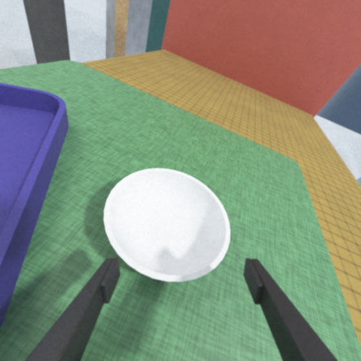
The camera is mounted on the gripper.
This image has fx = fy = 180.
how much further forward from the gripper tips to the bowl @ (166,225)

5.4 cm ahead.

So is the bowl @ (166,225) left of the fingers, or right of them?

Easy: left.

